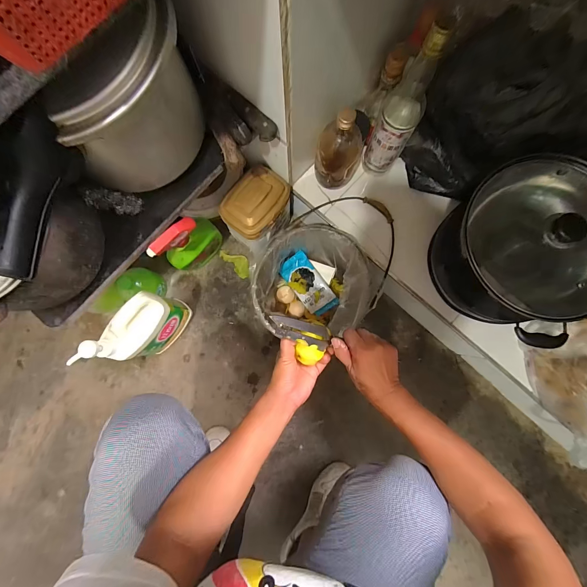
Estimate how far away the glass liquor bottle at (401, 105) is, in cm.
47.6
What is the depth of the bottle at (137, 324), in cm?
58.5
